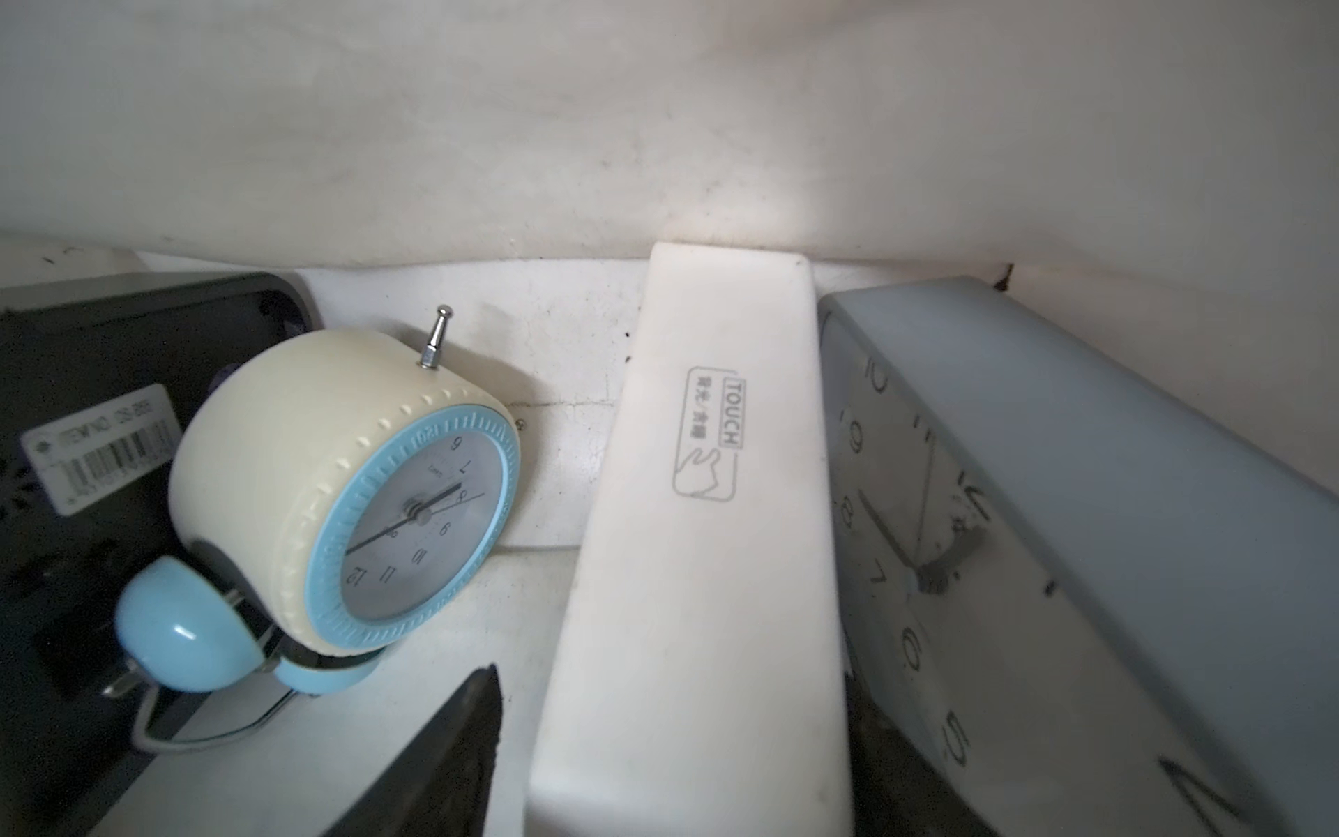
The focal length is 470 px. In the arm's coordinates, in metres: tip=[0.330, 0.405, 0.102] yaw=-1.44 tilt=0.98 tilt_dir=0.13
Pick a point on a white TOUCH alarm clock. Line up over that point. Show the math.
White TOUCH alarm clock: pixel (709, 507)
Spot straight below the gripper: (657, 689)
Offset right in the picture ≈ 0.010 m
Offset up in the picture ≈ 0.029 m
Picture right, in the arm's axes = (cos(yaw), sin(yaw)) = (cos(-1.44), sin(-1.44)) = (0.130, -0.991)
Picture up, in the arm's axes = (-sin(yaw), cos(yaw)) = (0.991, 0.130)
Move = offset right × picture right + offset up × picture up = 0.010 × (0.130, -0.991) + 0.029 × (0.991, 0.130) = (0.030, -0.006) m
Goal = tip + move = (0.330, 0.405) + (0.030, -0.006) = (0.360, 0.399) m
Distance to move = √(0.030² + (-0.006)²) = 0.031 m
Lined up already (within 0.02 m)? 0.031 ≥ 0.02, so no
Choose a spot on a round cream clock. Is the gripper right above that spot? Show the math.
Round cream clock: pixel (291, 448)
Spot straight below the gripper: (657, 689)
Offset right in the picture ≈ -0.090 m
Offset up in the picture ≈ 0.047 m
Picture right, in the arm's axes = (cos(yaw), sin(yaw)) = (cos(-1.44), sin(-1.44)) = (0.130, -0.991)
Picture up, in the arm's axes = (-sin(yaw), cos(yaw)) = (0.991, 0.130)
Move = offset right × picture right + offset up × picture up = -0.090 × (0.130, -0.991) + 0.047 × (0.991, 0.130) = (0.035, 0.095) m
Goal = tip + move = (0.330, 0.405) + (0.035, 0.095) = (0.365, 0.500) m
Distance to move = √(0.035² + 0.095²) = 0.101 m
Lined up (within 0.02 m)? 0.101 ≥ 0.02, so no
